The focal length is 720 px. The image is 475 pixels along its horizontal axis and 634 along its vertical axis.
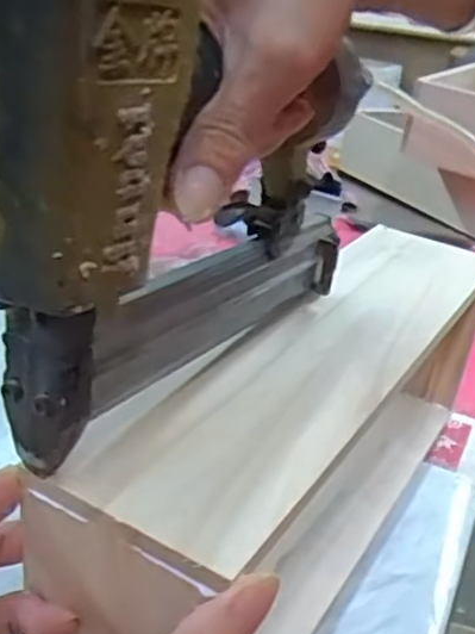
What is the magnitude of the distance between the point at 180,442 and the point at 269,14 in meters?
0.151

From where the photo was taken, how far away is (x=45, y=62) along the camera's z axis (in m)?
0.162

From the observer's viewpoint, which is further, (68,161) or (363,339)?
(363,339)

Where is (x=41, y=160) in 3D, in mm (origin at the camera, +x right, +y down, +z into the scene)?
(-46, -37, 173)

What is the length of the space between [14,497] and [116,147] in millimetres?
133

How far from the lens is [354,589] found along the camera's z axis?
37.3 centimetres

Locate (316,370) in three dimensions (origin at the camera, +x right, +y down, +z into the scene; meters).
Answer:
(0.036, 0.024, 0.327)

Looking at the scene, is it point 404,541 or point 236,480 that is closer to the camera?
point 236,480

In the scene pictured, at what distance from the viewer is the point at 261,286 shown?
327 mm

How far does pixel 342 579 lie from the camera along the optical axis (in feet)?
1.228

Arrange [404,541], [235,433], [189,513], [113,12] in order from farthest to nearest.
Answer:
[404,541]
[235,433]
[189,513]
[113,12]

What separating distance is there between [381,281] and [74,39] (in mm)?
294

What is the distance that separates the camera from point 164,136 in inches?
7.79

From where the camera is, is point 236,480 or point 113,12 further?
point 236,480

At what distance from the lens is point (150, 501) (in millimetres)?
239

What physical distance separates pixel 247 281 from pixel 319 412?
0.066 meters

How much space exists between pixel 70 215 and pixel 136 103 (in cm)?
3.3

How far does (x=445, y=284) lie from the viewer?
429 millimetres

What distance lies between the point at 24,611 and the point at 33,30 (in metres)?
0.198

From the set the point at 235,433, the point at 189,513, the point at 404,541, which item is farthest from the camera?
the point at 404,541

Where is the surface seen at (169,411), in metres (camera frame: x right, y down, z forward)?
(-0.027, 0.038, 0.286)

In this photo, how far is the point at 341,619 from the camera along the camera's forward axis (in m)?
0.356

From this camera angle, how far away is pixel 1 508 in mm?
246
